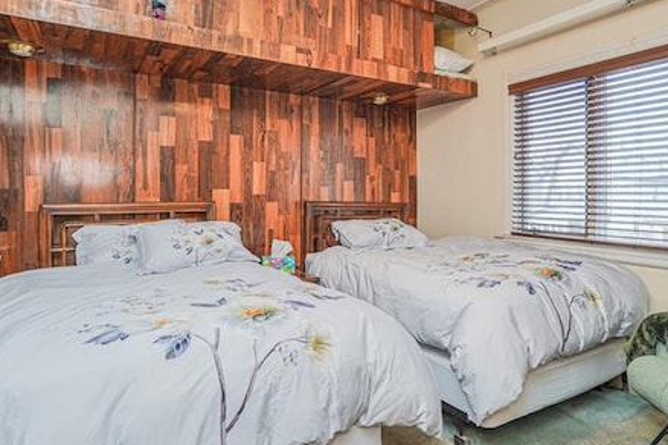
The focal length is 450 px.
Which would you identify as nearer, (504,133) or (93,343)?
(93,343)

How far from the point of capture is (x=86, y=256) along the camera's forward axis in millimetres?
2842

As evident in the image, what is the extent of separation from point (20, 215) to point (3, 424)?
6.92ft

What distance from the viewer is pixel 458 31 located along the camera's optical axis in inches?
160

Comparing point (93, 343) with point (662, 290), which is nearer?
point (93, 343)

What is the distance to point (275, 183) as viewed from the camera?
3.73 m

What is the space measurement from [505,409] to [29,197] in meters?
3.01

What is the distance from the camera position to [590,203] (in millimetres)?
3109

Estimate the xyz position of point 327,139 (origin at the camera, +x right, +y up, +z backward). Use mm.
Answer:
(-53, 753, -3968)

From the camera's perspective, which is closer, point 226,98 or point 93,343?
point 93,343

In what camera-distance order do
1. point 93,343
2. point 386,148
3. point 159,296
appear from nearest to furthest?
1. point 93,343
2. point 159,296
3. point 386,148

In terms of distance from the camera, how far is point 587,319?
7.35 ft

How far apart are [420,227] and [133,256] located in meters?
2.69

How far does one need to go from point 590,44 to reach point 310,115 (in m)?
2.24

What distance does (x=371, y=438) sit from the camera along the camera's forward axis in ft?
5.82

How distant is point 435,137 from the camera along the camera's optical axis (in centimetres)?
430

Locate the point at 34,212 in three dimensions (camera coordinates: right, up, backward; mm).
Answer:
(-1873, 75, -2954)

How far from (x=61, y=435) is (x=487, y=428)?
6.15 ft

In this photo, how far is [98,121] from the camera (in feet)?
10.1

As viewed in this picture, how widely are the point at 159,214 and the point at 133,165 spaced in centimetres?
38

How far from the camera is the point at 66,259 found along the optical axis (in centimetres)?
303

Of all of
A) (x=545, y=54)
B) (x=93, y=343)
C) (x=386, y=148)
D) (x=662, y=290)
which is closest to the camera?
(x=93, y=343)

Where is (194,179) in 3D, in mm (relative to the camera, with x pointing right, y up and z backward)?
(-1033, 336, -3408)
